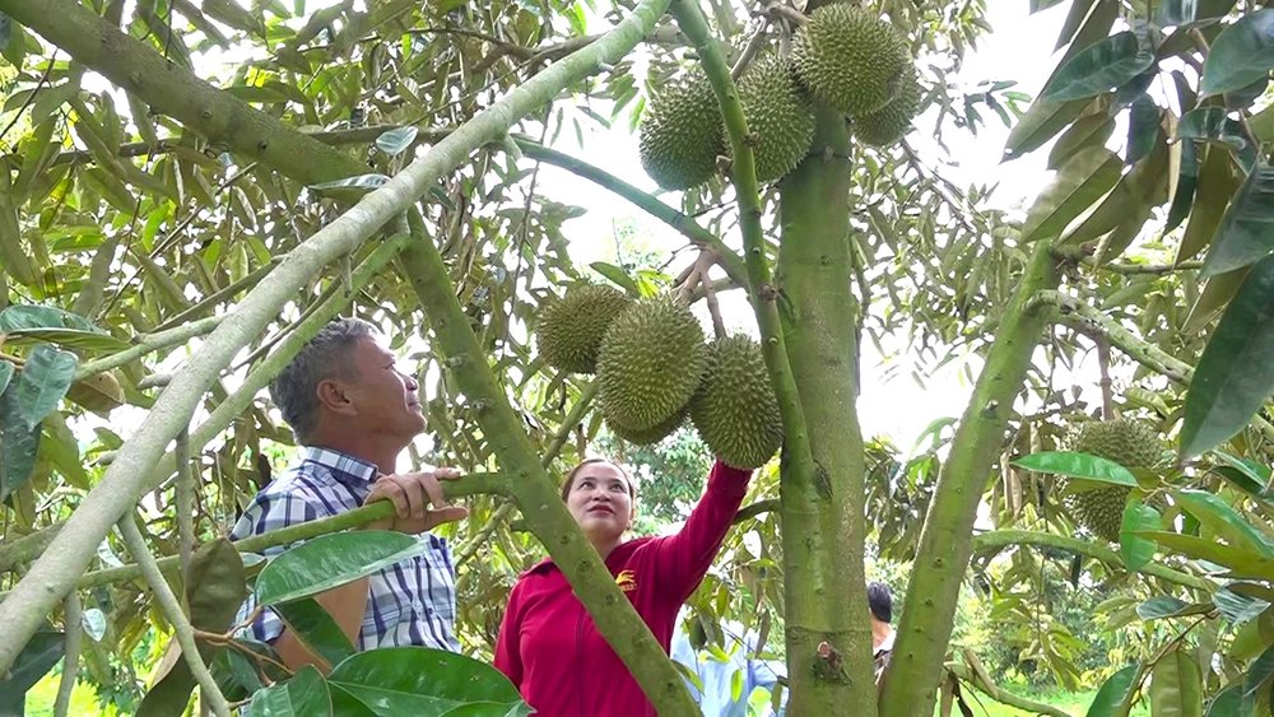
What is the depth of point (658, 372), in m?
1.31
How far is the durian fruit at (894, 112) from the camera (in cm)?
143.3
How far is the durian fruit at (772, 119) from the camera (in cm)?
126.4
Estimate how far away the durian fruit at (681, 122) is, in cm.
136.9
